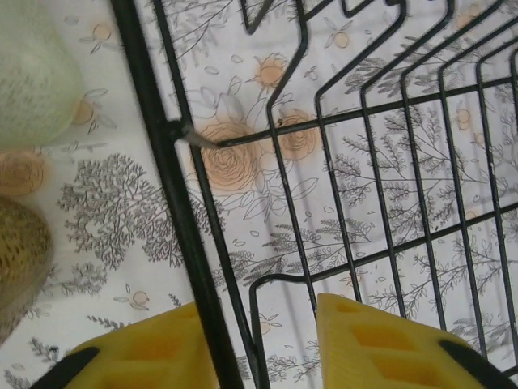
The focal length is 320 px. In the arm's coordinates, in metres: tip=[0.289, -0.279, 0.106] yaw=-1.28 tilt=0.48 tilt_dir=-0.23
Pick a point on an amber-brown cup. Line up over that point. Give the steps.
Amber-brown cup: at (19, 252)
Where the gripper would land: (228, 251)
Gap right in the image: about -0.085 m
Gap up in the image: about 0.013 m
Image right, in the arm's axes = (cos(yaw), sin(yaw)) = (cos(-1.28), sin(-1.28)) = (0.287, -0.958)
Image up, in the arm's axes = (-sin(yaw), cos(yaw)) = (0.958, 0.287)
Move = gap right * image right + gap up * image up = -0.085 * (0.287, -0.958) + 0.013 * (0.958, 0.287) = (-0.012, 0.085) m
Target = tip + move = (0.289, -0.279) + (-0.012, 0.085) = (0.277, -0.194) m
Length of the move = sqrt((-0.012)^2 + 0.085^2) = 0.086 m
Lined up to begin with (within 0.02 m)? 0.086 >= 0.02, so no
